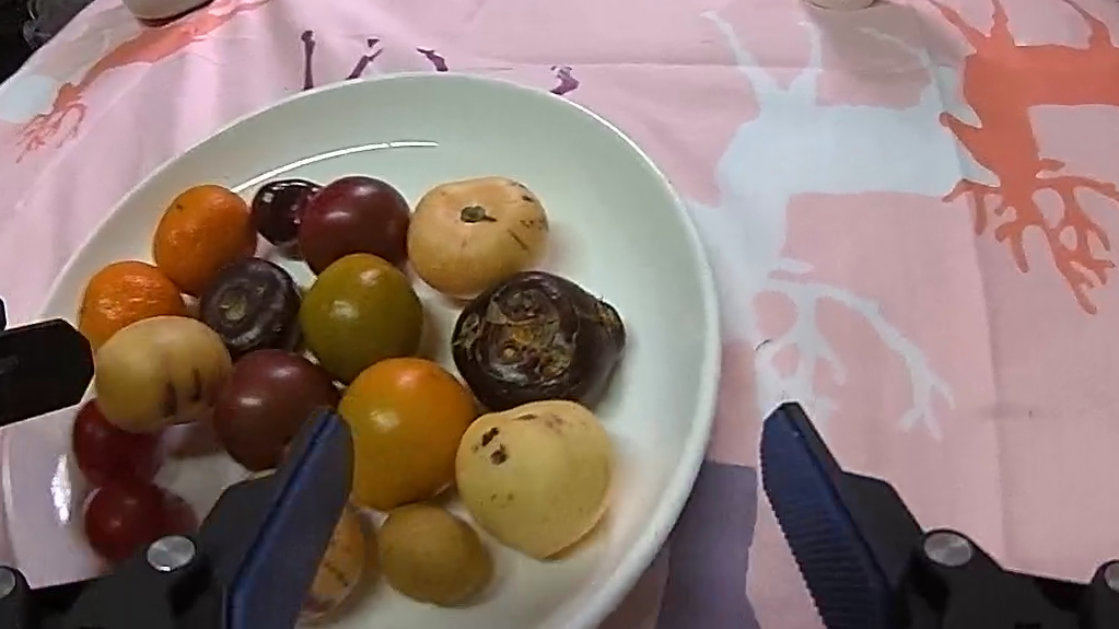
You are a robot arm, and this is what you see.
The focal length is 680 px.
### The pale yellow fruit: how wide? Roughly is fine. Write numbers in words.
Four centimetres.

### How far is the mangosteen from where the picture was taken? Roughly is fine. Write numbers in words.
Eighteen centimetres.

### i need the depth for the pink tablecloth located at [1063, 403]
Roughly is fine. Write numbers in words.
Sixteen centimetres.

